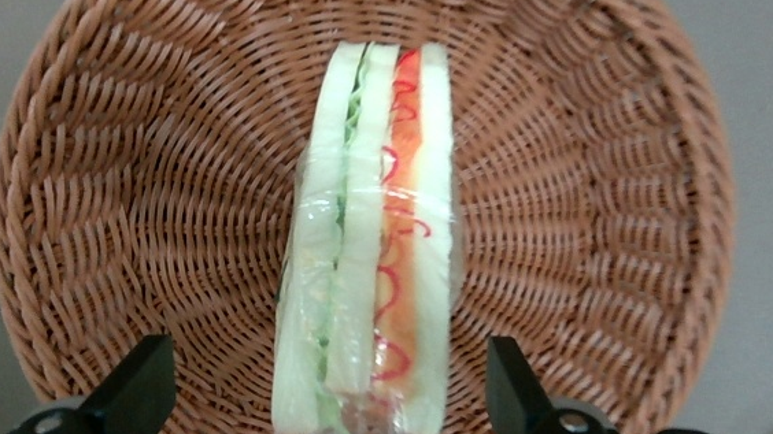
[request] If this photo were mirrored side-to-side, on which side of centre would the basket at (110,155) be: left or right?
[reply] right
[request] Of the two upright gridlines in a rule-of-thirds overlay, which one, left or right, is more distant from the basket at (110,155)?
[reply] right
